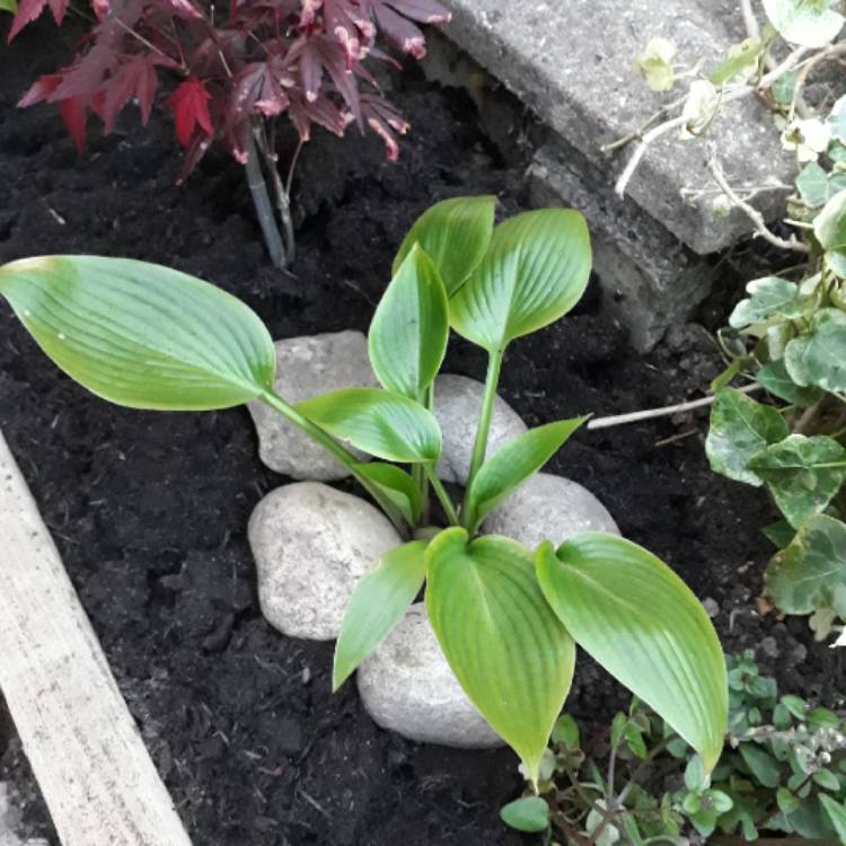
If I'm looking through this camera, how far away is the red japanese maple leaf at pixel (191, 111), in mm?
1110 mm
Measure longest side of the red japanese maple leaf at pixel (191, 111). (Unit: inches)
1.9 in
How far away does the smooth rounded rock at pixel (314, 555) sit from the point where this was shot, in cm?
110.6 cm
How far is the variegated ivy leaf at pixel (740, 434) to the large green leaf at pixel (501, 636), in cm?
24.9 cm
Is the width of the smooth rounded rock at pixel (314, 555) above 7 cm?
Yes
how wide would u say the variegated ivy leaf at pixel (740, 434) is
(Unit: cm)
5.4 cm
